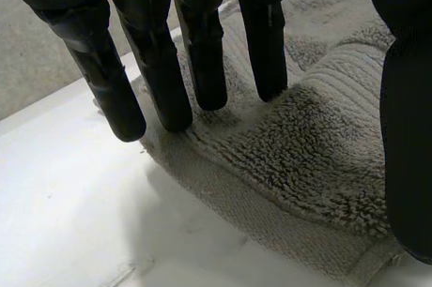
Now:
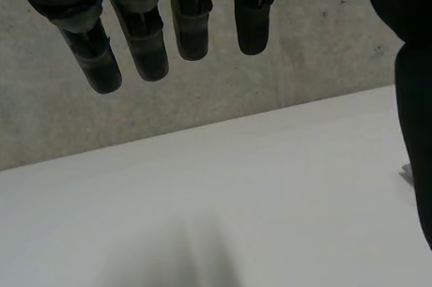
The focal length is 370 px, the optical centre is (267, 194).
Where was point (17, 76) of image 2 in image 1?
out of view
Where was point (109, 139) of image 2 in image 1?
[71, 73]
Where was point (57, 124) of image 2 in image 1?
[13, 69]
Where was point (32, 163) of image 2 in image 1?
[4, 118]
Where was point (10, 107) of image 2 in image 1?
out of view
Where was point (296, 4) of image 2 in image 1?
out of view
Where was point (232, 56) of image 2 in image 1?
out of view
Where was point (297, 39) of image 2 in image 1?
out of view
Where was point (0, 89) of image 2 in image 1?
out of view
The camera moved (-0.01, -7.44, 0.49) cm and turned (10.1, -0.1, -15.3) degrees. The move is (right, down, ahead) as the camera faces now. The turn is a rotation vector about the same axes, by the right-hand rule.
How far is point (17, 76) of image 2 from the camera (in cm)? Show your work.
In image 1: out of view, so can't triangulate
Depth: about 55.7 cm
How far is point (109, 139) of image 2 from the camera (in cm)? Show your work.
In image 1: (71, 73)
Lens distortion: small
Corrected for the turn = (71, 73) rotated by (-10.1, 0.1, 15.3) degrees = (110, 97)
Disparity in y = 97 - 139 = -42 px
Pixels from centre = 97 - 194 = -97 px
Depth = (focal length * move down - pixels from centre * move ahead) / disparity = (370 * (-7.44) - (-97) * 0.49) / (-42) = (-2752.8 - (-47.53)) / (-42) = -2705.27 / (-42) = 64.4 cm
